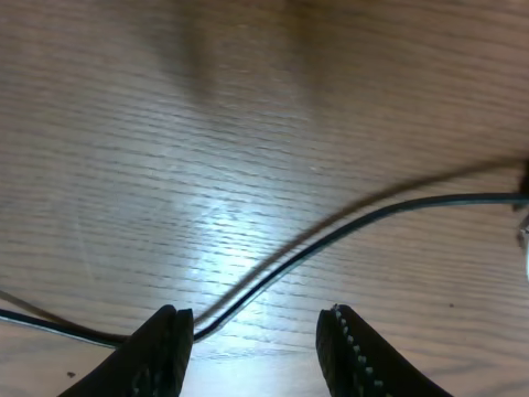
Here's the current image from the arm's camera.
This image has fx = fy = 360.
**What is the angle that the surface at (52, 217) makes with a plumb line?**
around 90 degrees

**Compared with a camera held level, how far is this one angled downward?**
around 64 degrees

